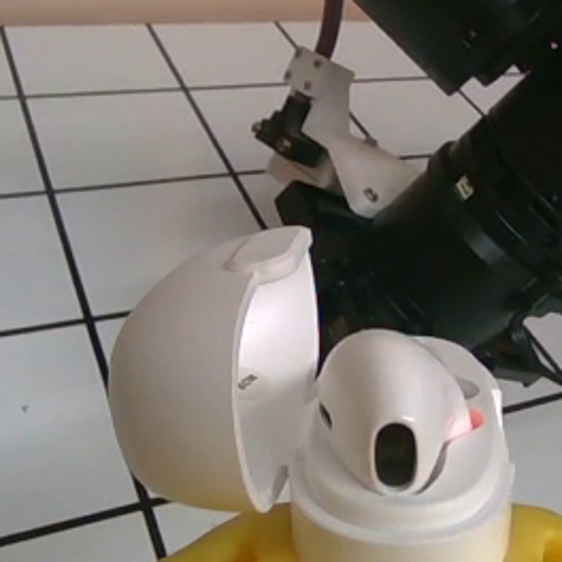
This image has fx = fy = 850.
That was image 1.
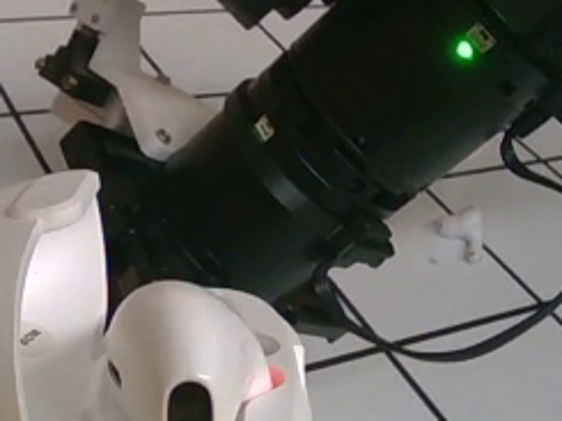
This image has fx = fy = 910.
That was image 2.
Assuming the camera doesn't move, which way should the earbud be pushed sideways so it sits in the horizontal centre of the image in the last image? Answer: Right
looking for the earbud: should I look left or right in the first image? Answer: Right
